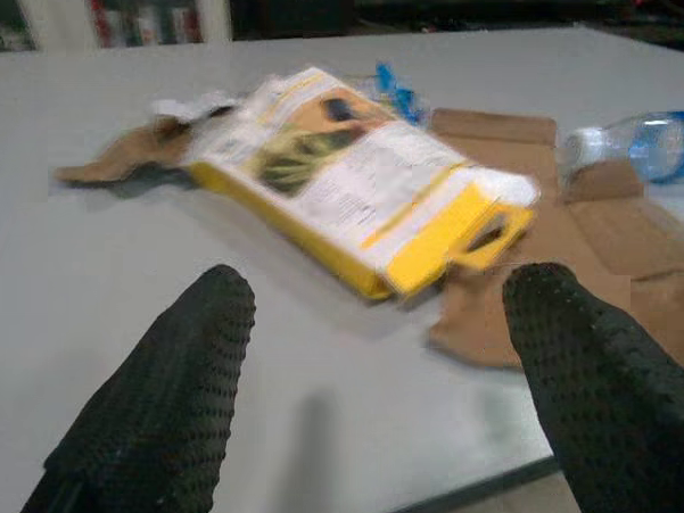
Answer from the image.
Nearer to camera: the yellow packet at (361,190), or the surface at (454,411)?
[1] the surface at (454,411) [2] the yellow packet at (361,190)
1
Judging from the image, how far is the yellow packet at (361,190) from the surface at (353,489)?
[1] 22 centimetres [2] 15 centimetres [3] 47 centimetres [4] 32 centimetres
2
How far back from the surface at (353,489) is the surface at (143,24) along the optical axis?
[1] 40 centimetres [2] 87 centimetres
2
